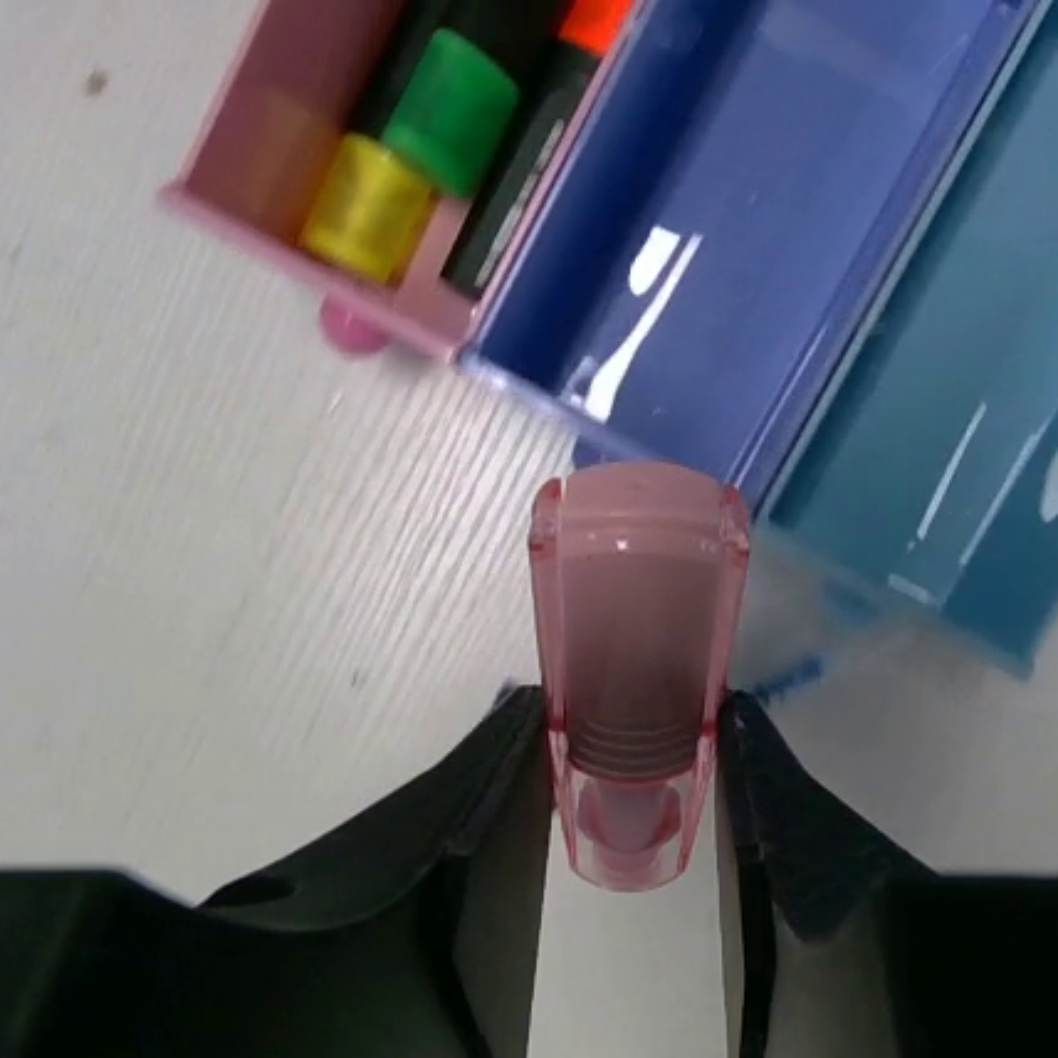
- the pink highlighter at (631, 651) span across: 2.5 centimetres
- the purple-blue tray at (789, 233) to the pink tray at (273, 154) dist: 13.9 centimetres
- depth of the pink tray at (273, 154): 23.8 centimetres
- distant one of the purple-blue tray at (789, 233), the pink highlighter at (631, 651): the purple-blue tray
